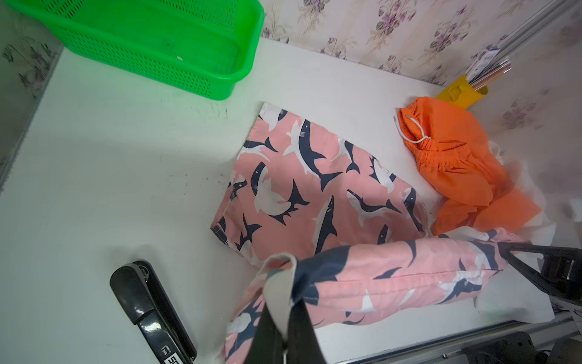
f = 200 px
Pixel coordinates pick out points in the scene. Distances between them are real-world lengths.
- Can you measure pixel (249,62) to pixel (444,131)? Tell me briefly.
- It's about 586 mm.
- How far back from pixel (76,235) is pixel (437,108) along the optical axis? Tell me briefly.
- 328 mm farther.
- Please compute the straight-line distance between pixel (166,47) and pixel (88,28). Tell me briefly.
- It comes to 151 mm.
